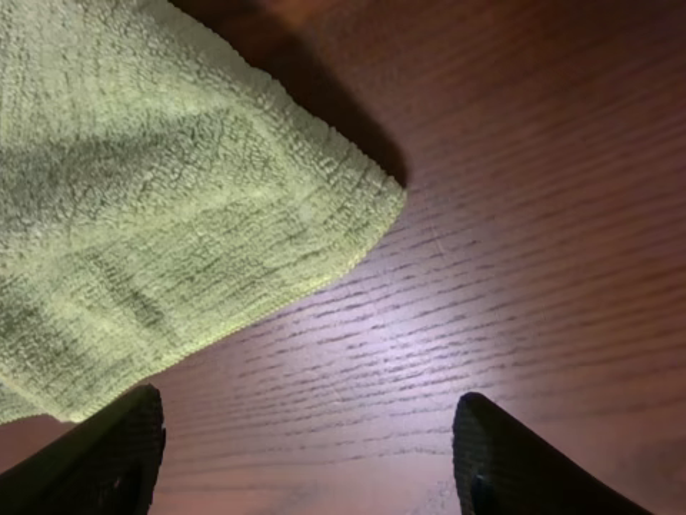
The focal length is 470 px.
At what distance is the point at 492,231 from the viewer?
0.16 meters

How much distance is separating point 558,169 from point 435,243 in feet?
0.15

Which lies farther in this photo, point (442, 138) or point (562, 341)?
point (562, 341)

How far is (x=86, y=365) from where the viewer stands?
208mm

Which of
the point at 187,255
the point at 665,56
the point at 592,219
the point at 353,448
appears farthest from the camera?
the point at 353,448

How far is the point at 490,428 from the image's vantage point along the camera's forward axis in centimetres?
7.7

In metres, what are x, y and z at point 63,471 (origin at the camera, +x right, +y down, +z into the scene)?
(-0.038, 0.029, 0.061)

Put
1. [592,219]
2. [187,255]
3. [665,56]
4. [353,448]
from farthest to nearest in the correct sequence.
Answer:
1. [353,448]
2. [187,255]
3. [592,219]
4. [665,56]

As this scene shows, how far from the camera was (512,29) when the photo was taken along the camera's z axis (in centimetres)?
13.5

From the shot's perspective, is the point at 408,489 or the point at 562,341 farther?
the point at 408,489

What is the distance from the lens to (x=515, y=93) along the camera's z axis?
0.14 meters

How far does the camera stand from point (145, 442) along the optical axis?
3.14 inches

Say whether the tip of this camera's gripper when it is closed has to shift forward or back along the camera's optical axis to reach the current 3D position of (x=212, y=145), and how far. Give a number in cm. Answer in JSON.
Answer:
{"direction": "forward", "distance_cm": 4.6}

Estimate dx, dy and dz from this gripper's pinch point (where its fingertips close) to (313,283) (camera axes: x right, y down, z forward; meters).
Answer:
(-0.003, -0.025, 0.066)

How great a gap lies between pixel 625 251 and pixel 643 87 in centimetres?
5.0

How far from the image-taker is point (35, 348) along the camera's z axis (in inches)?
8.04

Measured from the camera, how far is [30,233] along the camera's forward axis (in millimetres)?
158

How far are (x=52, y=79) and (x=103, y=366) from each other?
12.6 centimetres

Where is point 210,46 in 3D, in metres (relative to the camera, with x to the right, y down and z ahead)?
(-0.039, -0.063, 0.134)

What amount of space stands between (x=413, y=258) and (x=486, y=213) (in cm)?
2.9

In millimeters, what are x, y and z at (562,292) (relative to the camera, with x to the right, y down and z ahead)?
(75, 12, 166)

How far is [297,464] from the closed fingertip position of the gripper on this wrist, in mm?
146

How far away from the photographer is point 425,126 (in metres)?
0.15

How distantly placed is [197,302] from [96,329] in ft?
0.18

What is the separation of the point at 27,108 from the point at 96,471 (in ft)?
0.50

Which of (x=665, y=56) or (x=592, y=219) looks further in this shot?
(x=592, y=219)

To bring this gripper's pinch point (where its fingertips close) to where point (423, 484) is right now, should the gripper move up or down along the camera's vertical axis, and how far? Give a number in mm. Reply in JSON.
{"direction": "down", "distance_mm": 69}
